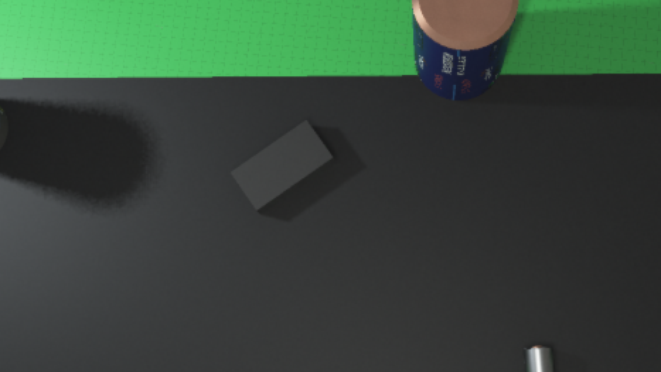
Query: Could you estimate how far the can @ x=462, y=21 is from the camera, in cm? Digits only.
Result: 56.3
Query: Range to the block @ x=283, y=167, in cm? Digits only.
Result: 66.5
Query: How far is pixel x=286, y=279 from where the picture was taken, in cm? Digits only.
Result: 66.9
